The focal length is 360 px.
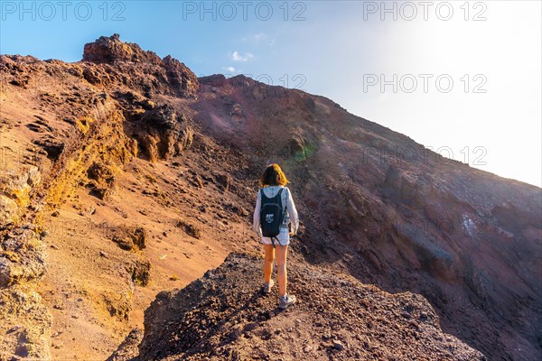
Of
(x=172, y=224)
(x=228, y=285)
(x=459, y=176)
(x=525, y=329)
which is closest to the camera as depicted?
(x=228, y=285)

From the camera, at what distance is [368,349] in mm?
3141

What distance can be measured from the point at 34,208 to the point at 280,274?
4.33 metres

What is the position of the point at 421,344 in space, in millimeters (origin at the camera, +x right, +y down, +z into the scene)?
(1420, 1548, 3357)

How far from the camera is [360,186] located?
21.0 metres

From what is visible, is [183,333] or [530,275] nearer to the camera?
[183,333]

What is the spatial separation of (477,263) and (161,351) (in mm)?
21460

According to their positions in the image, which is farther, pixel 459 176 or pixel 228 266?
pixel 459 176

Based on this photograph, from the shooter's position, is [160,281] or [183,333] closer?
[183,333]

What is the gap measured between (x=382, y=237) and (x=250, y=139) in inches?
379

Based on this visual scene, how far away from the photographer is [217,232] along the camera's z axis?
41.3 ft

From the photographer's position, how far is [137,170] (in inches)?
495

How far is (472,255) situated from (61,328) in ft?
71.8

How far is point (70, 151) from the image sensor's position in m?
7.78

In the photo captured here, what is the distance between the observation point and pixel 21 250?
4270 mm

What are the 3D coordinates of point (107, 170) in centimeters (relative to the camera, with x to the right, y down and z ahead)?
(-477, -30, 1040)

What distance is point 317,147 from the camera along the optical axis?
76.5ft

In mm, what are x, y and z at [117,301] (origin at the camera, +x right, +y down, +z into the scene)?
(-2445, 1940, 5680)

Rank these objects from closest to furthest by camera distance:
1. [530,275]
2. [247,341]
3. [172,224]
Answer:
1. [247,341]
2. [172,224]
3. [530,275]

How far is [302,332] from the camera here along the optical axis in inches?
128

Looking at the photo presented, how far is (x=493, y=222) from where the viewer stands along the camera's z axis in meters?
23.2

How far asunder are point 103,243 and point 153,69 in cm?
1865

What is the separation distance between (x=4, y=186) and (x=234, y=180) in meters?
12.8
